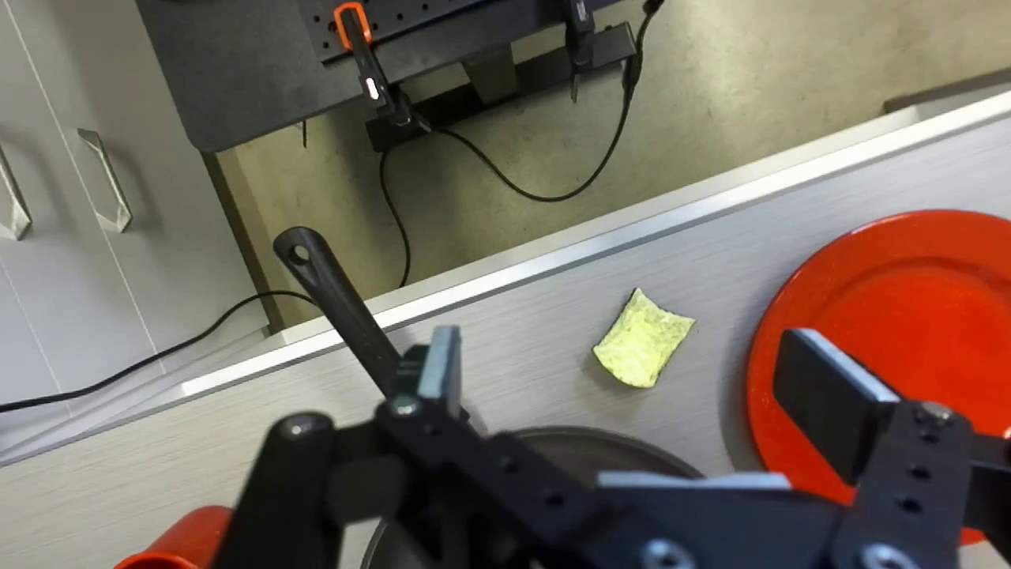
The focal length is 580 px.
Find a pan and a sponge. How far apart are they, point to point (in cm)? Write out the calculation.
Pan: pixel (596, 450), depth ≈ 46.3 cm
Sponge: pixel (644, 340), depth ≈ 44.1 cm
Difference in the image plane ≈ 9.6 cm
Depth difference = 46.3 − 44.1 = 2.2 cm
Total distance = √(difference in the image plane² + depth difference²) = √(9.6² + 2.2²) = 9.8 cm
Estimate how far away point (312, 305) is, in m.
1.449
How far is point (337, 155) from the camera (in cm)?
143.1
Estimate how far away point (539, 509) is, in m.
0.082
